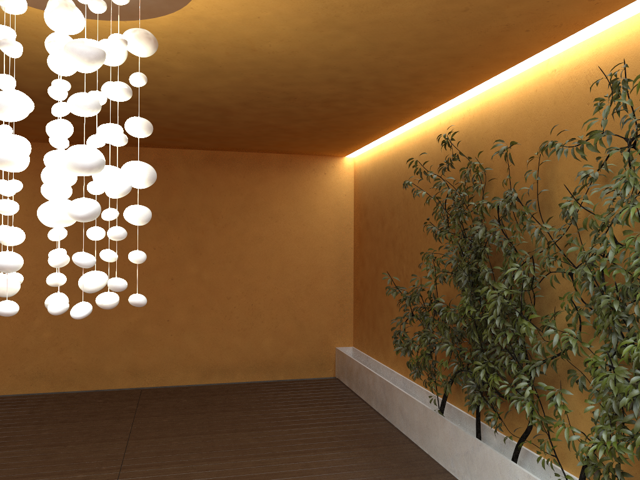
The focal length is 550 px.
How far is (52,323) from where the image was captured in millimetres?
6668

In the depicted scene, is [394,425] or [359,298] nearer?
[394,425]

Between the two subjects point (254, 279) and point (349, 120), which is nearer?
point (349, 120)

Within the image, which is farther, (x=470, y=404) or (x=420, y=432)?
(x=420, y=432)

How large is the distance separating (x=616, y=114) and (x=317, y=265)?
191 inches

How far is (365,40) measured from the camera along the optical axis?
3308 millimetres

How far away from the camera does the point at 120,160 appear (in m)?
6.88

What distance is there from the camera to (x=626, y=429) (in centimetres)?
258

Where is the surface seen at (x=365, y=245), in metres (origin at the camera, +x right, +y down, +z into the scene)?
(0.58, 0.08, 7.13)

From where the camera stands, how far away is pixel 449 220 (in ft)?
16.1

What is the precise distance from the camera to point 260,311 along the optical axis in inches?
287

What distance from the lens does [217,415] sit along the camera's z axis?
5.76 metres

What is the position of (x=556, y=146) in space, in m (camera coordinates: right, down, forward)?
(1.23, -0.49, 2.89)

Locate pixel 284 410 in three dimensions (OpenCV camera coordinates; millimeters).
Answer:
(-384, 1826, 5920)

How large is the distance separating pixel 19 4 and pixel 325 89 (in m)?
2.55

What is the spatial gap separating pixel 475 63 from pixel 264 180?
4.04 meters

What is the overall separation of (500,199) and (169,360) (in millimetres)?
4816

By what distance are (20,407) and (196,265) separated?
8.14ft

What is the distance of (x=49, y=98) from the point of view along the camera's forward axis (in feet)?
15.2

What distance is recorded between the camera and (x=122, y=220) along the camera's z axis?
6875 millimetres

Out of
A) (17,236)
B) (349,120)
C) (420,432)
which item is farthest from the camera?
(349,120)

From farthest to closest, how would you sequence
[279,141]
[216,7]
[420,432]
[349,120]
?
[279,141], [349,120], [420,432], [216,7]

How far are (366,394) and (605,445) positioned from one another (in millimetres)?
3794
